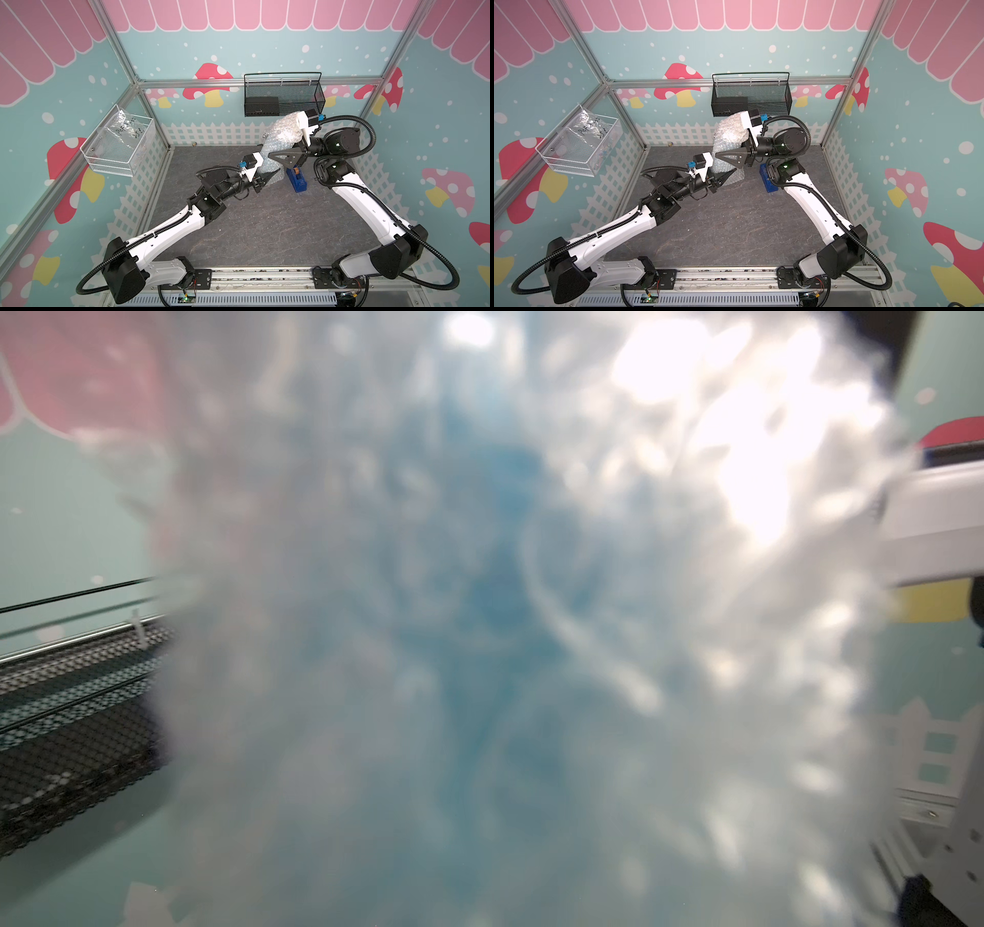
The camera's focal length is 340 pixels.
Estimate the real-world distance between point (91, 902) and point (134, 810). Round it.
=> Approx. 9 cm
Give me the depth of point (134, 810). Round it.
=> Approx. 41 cm
How far away from the viewer does point (151, 598) sit? Round it.
=> Approx. 42 cm
what depth is point (91, 902) at
Round it.
=> Approx. 38 cm
Depth estimate for point (114, 603), please. Round it.
=> Approx. 39 cm
Estimate depth: point (139, 631). Round it.
=> Approx. 38 cm
So how far is point (131, 631) from point (151, 598)? Round it.
=> Approx. 6 cm
What distance separates point (131, 631) from the camera? Round it.
=> Approx. 38 cm
